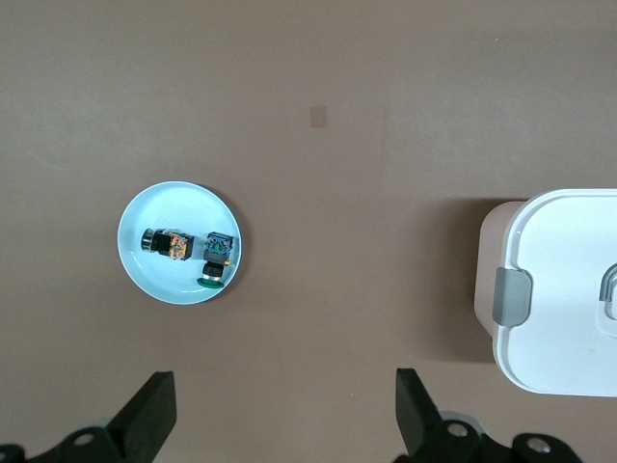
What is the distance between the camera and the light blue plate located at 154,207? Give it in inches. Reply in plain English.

Measured from the camera, the light blue plate located at 154,207 is 21.9 in away.

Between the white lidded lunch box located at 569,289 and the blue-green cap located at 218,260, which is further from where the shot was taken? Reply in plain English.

Comparing how far the blue-green cap located at 218,260 and the white lidded lunch box located at 569,289 are from the camera, the farther is the blue-green cap.

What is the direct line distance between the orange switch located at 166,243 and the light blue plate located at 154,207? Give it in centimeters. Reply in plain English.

The Euclidean distance from the orange switch located at 166,243 to the light blue plate located at 154,207 measures 6.2 cm.

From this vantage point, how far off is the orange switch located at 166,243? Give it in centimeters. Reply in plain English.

Measured from the camera, the orange switch located at 166,243 is 53.6 cm away.

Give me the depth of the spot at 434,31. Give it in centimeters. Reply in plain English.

Looking through the camera, the spot at 434,31 is about 50.8 cm away.

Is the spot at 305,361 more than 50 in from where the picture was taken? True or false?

false

